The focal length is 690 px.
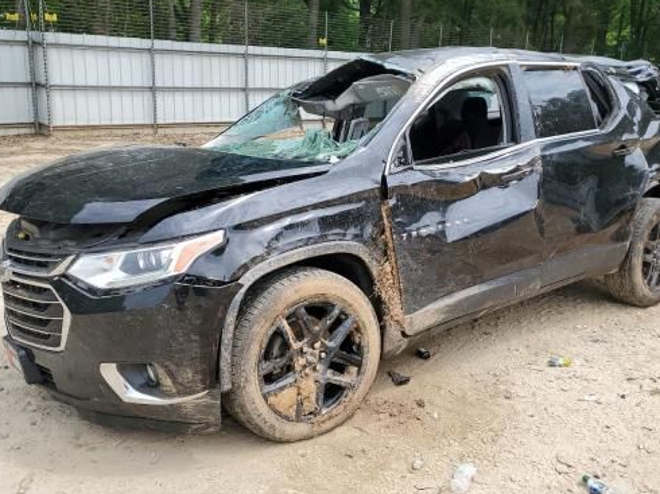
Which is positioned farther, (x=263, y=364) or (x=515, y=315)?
(x=515, y=315)

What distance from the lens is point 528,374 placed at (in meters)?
3.92

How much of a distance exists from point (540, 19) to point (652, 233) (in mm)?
37130

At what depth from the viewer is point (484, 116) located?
4.15 m

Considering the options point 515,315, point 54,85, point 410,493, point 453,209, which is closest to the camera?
point 410,493

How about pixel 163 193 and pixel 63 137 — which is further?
pixel 63 137

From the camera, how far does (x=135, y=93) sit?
17666mm

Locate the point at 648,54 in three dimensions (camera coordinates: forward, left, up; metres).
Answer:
(36.50, -17.01, 10.28)

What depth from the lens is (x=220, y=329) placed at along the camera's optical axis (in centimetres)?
283

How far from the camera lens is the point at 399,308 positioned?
133 inches

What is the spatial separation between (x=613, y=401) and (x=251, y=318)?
2.02 metres

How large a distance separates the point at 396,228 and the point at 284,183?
604 millimetres

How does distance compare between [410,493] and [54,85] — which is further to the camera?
[54,85]

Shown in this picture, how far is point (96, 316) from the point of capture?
2.75 m

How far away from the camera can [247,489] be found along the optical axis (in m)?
2.86

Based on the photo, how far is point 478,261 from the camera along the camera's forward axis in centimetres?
364

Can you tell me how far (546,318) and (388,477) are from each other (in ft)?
7.53

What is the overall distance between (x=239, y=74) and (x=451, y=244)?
55.6ft

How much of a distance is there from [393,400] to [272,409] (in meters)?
0.82

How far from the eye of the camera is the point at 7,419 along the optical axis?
344 centimetres

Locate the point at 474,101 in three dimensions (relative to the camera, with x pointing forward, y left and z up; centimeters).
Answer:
(419, -88, 89)

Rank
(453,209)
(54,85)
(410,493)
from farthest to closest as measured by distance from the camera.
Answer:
(54,85), (453,209), (410,493)

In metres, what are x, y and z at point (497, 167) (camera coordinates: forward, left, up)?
(3.71, -0.91, 0.43)
